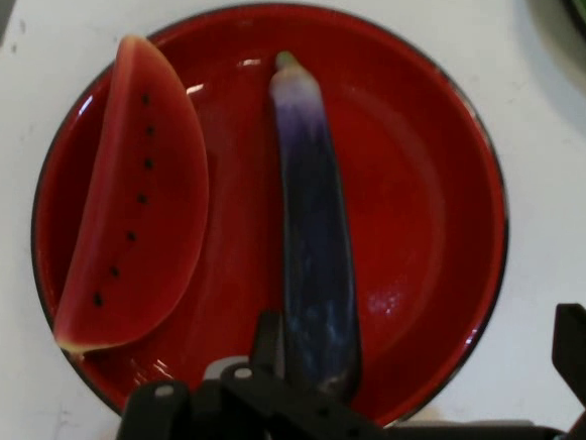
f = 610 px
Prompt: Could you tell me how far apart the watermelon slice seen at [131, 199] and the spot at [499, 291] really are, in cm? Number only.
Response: 18.2

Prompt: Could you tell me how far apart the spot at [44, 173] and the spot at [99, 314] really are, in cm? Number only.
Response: 10.0

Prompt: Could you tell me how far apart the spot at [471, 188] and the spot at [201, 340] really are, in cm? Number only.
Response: 16.4

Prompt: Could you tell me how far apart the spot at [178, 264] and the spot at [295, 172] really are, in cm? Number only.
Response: 7.7

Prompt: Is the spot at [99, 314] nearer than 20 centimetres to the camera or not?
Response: No.

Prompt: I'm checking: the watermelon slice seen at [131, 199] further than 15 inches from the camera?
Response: No.

